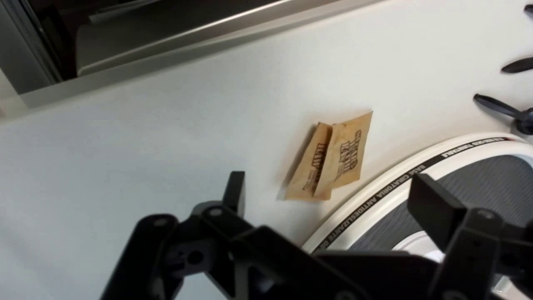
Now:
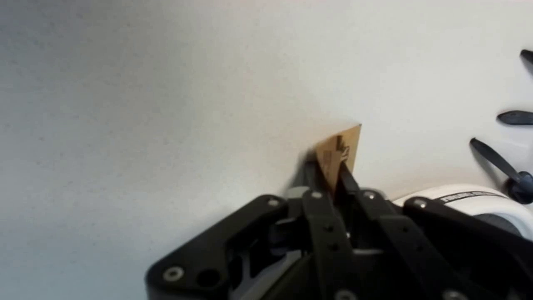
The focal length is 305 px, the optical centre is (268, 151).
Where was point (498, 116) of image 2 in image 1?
[502, 69]
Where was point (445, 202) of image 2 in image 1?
[445, 158]
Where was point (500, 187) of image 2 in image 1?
[509, 124]
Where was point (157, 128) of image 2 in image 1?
[223, 157]
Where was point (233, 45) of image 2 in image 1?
[264, 91]
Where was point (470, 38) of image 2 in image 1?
[467, 15]
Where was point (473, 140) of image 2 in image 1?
[476, 96]
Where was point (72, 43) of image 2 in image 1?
[166, 124]
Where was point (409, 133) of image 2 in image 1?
[413, 107]
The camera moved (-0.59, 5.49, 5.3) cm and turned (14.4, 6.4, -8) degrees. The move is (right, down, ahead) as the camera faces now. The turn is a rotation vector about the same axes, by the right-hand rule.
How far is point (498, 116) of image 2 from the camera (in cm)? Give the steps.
Same point in image 1: (502, 69)
Lens distortion: small
Without the rotation = (502, 69) rotated by (-14.4, -6.4, 8) degrees = (451, 178)
Parallax in y = 178 - 116 = 62 px
Pixels from centre = 178 - 151 = 27 px
Depth = (focal length * move down - pixels from centre * move ahead) / parallax = (305 * 5.49 - 27 * 5.3) / 62 = (1674.45 - 143.1) / 62 = 1531.35 / 62 = 24.7 cm
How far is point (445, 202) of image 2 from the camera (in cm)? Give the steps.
Same point in image 1: (445, 158)
Lens distortion: small
Without the rotation = (445, 158) rotated by (-14.4, -6.4, 8) degrees = (401, 256)
Parallax in y = 256 - 202 = 54 px
Pixels from centre = 256 - 151 = 105 px
Depth = (focal length * move down - pixels from centre * move ahead) / parallax = (305 * 5.49 - 105 * 5.3) / 54 = (1674.45 - 556.5) / 54 = 1117.95 / 54 = 20.7 cm
